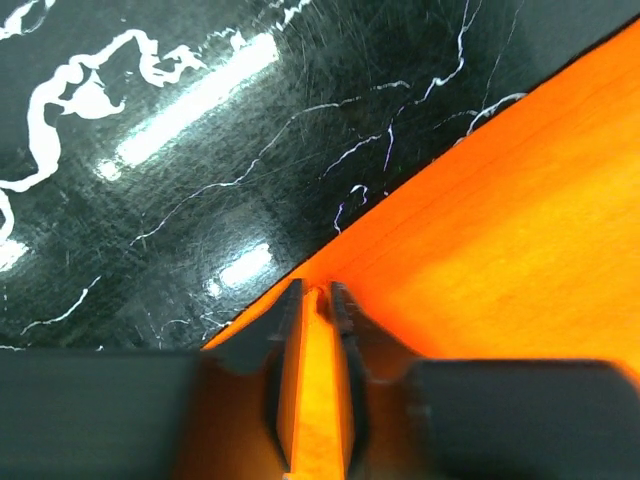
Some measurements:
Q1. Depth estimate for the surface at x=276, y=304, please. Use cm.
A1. It's about 12 cm away.

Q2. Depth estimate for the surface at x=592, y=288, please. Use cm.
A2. It's about 17 cm away.

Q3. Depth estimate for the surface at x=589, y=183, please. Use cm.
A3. It's about 15 cm away.

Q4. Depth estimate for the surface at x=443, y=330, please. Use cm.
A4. It's about 18 cm away.

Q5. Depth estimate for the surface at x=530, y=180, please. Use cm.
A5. It's about 15 cm away.

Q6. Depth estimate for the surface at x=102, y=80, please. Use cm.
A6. It's about 14 cm away.

